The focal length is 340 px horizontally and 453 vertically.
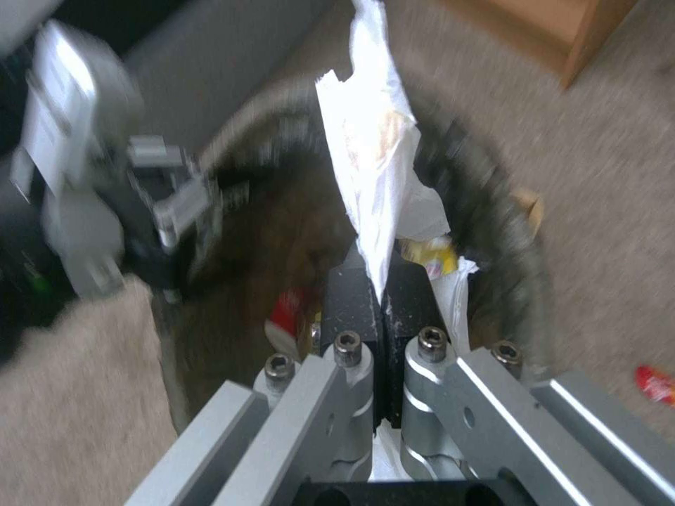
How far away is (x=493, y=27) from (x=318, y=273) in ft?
1.71

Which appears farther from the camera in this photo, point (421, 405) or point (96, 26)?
point (96, 26)

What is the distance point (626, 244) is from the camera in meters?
0.48

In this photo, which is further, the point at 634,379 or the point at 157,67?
the point at 157,67

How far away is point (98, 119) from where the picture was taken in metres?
0.18

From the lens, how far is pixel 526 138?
0.57 meters

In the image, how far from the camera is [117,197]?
21.6cm

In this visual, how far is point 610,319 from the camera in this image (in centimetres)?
44.6

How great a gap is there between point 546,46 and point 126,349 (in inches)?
32.66

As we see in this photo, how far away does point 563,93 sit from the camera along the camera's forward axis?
0.58 meters

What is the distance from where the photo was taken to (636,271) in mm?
461

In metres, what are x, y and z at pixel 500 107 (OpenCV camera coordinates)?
(0.287, -0.191, 0.599)

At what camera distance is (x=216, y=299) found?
1.100 ft

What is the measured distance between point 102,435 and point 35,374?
0.622 feet

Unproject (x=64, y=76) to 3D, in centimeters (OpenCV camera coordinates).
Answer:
(-13.9, -6.7, 17.3)

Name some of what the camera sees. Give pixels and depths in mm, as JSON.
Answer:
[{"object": "crumpled white tissue", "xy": [377, 175], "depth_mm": 122}, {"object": "tiny red wrapper", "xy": [655, 384], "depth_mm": 393}]

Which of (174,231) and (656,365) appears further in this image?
(656,365)

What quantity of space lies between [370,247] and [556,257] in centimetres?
47.6
